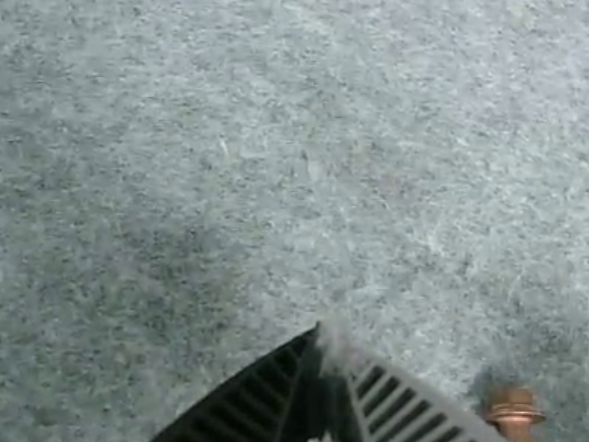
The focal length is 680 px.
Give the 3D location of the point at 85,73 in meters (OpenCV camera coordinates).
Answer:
(-0.075, -0.053, 0.259)

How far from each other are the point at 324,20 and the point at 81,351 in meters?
0.171

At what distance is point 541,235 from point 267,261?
0.106 meters

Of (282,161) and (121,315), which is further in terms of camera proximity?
(282,161)

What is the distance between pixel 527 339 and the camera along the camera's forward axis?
0.751ft

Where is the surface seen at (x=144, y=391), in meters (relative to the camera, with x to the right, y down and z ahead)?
(-0.043, 0.049, 0.202)

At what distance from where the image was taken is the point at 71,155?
9.47 inches

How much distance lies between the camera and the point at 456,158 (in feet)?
0.876

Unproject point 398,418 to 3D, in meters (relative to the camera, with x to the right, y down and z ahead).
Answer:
(0.016, 0.030, 0.103)

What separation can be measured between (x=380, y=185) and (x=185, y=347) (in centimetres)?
9.4

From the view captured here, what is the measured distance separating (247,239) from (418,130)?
0.284ft

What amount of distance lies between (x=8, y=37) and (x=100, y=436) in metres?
0.152

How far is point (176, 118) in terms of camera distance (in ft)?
0.838

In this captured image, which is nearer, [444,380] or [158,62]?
[444,380]

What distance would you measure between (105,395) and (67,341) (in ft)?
0.066

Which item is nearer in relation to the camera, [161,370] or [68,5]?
[161,370]

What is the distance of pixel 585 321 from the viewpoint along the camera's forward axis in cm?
23.6

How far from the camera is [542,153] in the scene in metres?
0.276

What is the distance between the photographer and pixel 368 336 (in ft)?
0.720

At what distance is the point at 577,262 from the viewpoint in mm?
249

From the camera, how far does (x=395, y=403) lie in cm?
10.7
